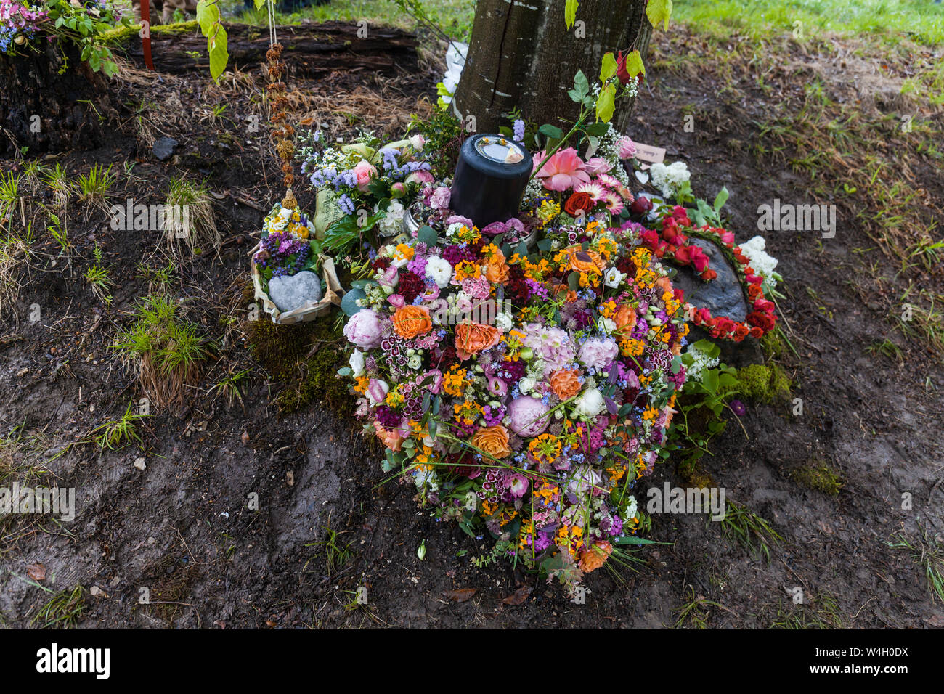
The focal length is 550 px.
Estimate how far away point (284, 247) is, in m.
2.521
